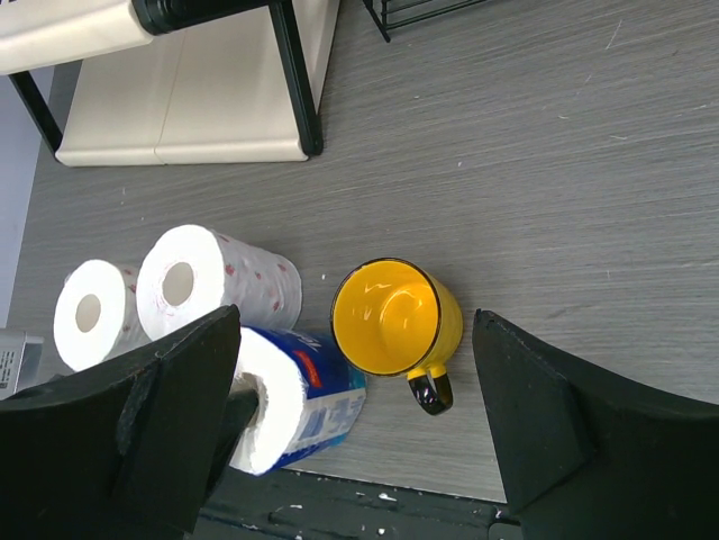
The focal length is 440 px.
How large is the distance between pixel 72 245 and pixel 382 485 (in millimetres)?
571

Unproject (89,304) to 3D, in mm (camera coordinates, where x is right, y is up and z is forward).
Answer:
(-268, -34, 429)

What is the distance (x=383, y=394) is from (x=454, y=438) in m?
0.072

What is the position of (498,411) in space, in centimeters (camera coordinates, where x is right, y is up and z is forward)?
(3.8, -4.0, 12.2)

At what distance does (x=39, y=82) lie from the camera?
76.2 cm

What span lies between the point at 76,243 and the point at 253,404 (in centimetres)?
49.4

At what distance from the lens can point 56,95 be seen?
0.755 meters

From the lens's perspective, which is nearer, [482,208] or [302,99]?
[482,208]

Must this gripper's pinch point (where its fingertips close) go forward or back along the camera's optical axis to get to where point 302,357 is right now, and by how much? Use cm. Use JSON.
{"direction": "forward", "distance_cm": 18.0}

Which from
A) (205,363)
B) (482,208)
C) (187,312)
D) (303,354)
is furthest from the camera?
(482,208)

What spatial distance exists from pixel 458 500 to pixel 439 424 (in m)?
0.060

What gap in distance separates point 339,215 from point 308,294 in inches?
3.45

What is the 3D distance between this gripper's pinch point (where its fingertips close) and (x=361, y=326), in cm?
21.7

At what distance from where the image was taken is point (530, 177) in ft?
1.248

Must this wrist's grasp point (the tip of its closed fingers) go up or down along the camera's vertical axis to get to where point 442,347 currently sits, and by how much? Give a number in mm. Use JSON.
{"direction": "down", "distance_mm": 38}

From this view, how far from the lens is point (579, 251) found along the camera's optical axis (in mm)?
352

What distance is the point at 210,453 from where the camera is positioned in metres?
0.124

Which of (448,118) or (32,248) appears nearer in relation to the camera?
(448,118)

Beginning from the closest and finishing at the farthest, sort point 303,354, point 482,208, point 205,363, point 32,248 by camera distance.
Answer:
point 205,363, point 303,354, point 482,208, point 32,248

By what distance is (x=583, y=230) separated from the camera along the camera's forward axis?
354 mm

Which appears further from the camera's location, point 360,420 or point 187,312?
point 360,420

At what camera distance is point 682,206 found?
327 millimetres

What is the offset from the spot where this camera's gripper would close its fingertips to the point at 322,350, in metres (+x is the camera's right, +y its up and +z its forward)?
(-0.029, -0.049, 0.214)

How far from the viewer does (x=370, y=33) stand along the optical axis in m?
0.486

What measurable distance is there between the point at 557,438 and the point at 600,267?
0.301 metres

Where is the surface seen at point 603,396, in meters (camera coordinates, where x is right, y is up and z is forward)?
(0.042, -0.022, 0.075)

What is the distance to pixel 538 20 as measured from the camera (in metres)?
0.405
